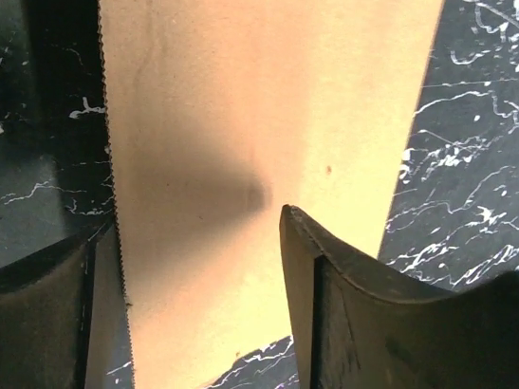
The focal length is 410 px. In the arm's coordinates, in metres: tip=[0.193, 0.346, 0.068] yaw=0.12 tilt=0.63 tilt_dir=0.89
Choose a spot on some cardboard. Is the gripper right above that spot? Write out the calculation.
Cardboard: at (268, 30)
Spot straight below the gripper: (204, 214)
Offset right in the picture ~ 0.021 m
Offset up in the picture ~ 0.063 m
Picture right, in the arm's axes = (cos(yaw), sin(yaw)) = (cos(0.12), sin(0.12)) = (0.993, 0.120)
Picture up, in the arm's axes = (-sin(yaw), cos(yaw)) = (-0.120, 0.993)
Move = offset right * picture right + offset up * picture up = 0.021 * (0.993, 0.120) + 0.063 * (-0.120, 0.993) = (0.013, 0.065) m
Goal = tip + move = (0.193, 0.346) + (0.013, 0.065) = (0.206, 0.411) m
Length of the move = sqrt(0.013**2 + 0.065**2) = 0.066 m
Lined up (within 0.02 m)? 0.066 >= 0.02, so no
